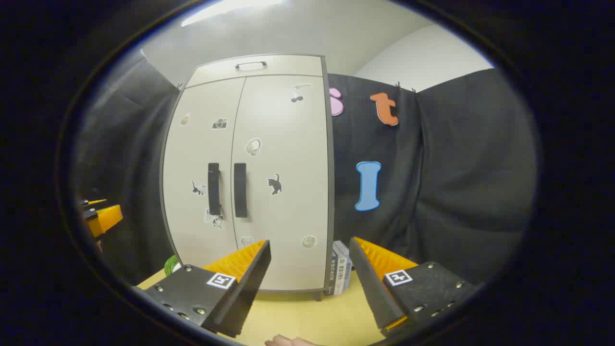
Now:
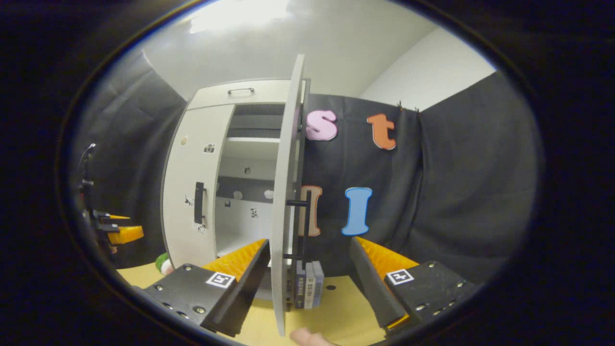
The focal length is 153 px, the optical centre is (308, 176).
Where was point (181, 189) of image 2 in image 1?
[194, 163]
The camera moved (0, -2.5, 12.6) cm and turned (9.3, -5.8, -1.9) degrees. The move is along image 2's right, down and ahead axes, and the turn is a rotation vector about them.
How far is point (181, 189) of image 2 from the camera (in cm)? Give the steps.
Same point in image 1: (194, 163)
Lens distortion: too large to triangulate
Estimated depth ≈ 25.9 cm
